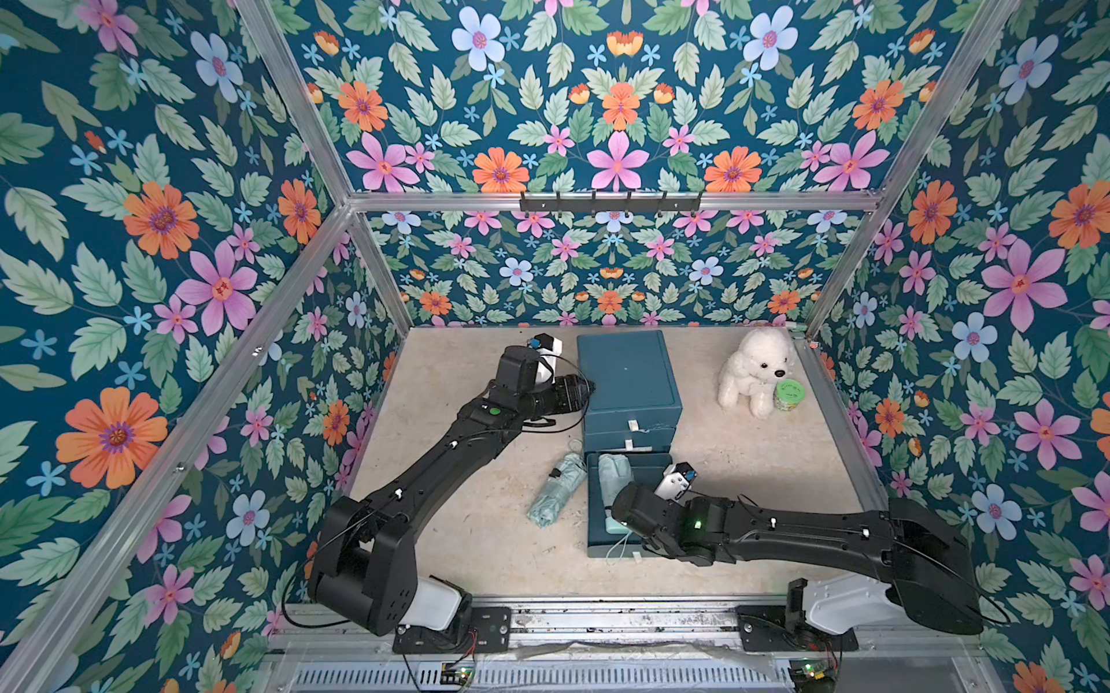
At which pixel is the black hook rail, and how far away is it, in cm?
(628, 205), 93.6 cm
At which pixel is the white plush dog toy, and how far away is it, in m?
(765, 357), 0.925 m
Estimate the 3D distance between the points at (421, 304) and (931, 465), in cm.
127.4
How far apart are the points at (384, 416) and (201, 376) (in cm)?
44.3
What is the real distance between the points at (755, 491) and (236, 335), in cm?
101.6
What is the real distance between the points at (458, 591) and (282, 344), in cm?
54.9
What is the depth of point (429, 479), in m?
0.494
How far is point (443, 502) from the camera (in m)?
0.518
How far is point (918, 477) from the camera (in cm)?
88.8
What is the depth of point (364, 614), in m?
0.426
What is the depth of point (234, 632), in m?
0.678
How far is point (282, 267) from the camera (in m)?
0.784
